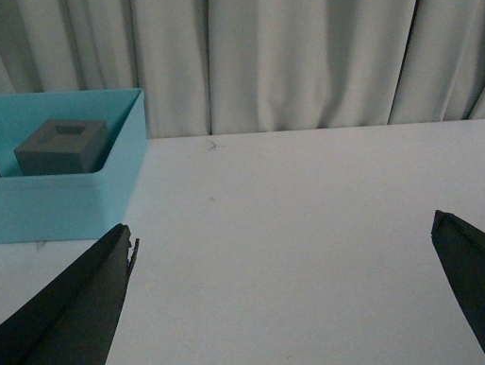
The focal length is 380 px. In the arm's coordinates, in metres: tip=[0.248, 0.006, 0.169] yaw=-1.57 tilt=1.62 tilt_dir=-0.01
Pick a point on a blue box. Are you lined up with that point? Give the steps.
Blue box: at (102, 197)
Going straight down, the gripper lands: below the picture
Gap right in the picture ≈ -0.165 m
Gap up in the picture ≈ 0.269 m
Picture right, in the arm's axes = (cos(yaw), sin(yaw)) = (cos(-1.57), sin(-1.57)) = (0.001, -1.000)
Picture up, in the arm's axes = (-sin(yaw), cos(yaw)) = (1.000, 0.001)
Move = gap right × picture right + gap up × picture up = -0.165 × (0.001, -1.000) + 0.269 × (1.000, 0.001) = (0.269, 0.165) m
New position = tip + move = (0.248, 0.006) + (0.269, 0.165) = (0.517, 0.171) m
Distance to move = √(0.269² + 0.165²) = 0.316 m
Lined up (within 0.02 m)? 0.316 ≥ 0.02, so no
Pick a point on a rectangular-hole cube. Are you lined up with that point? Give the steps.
Rectangular-hole cube: at (64, 147)
Going straight down, the gripper lands: below the picture
Gap right in the picture ≈ -0.236 m
Gap up in the picture ≈ 0.349 m
Picture right, in the arm's axes = (cos(yaw), sin(yaw)) = (cos(-1.57), sin(-1.57)) = (0.001, -1.000)
Picture up, in the arm's axes = (-sin(yaw), cos(yaw)) = (1.000, 0.001)
Move = gap right × picture right + gap up × picture up = -0.236 × (0.001, -1.000) + 0.349 × (1.000, 0.001) = (0.349, 0.236) m
New position = tip + move = (0.248, 0.006) + (0.349, 0.236) = (0.597, 0.242) m
Distance to move = √(0.349² + 0.236²) = 0.421 m
Lined up (within 0.02 m)? 0.421 ≥ 0.02, so no
